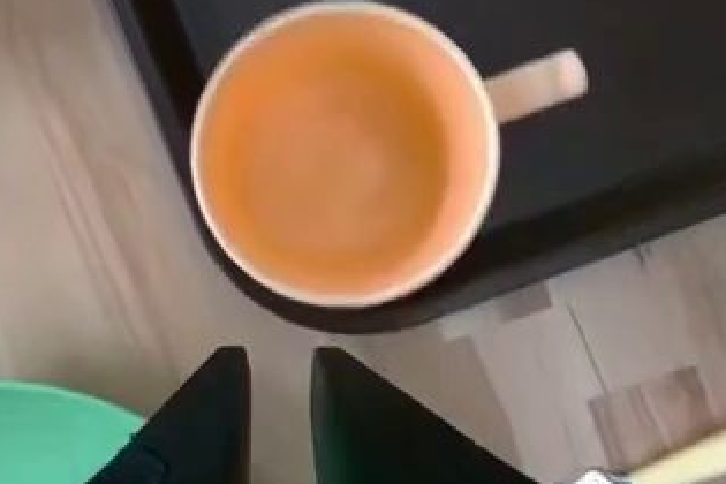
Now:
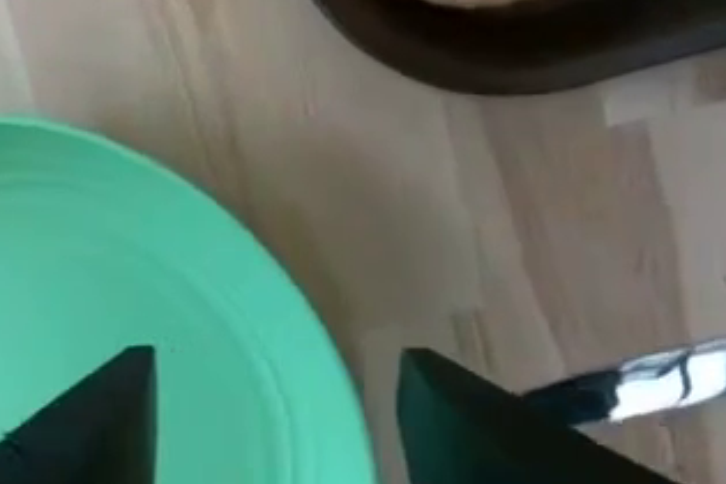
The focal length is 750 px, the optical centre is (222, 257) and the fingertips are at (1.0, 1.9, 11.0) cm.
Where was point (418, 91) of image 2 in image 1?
[310, 330]
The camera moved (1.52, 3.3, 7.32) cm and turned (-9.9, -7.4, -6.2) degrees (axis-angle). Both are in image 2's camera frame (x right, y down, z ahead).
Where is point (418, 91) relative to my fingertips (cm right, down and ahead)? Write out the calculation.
In image 1: (310, 330)
Lens distortion: small
Without the rotation = (310, 330) rotated by (9.9, 7.4, 6.2) degrees = (408, 215)
Shift in y = 215 - 91 = 124 px
Pixels from centre = 215 - 257 = -42 px
Depth = (focal length × move down - pixels from centre × move ahead) / shift = (750 × 3.3 - (-42) × 7.32) / 124 = (2475 - (-307.44)) / 124 = 2782.44 / 124 = 22.4 cm
Right of the camera = (x - centre x) × depth / focal length = (418 - 222) × 22.4 / 750 = 5.9 cm
Down from the camera = (y - centre y) × depth / focal length = (91 - 257) × 22.4 / 750 = -5.0 cm
From the fingertips = (right, down, depth) - fingertips = (5.9, -5.0, 22.4) - (1.0, 1.9, 11.0) = (4.9, -6.9, 11.4) cm
Between the fingers? no
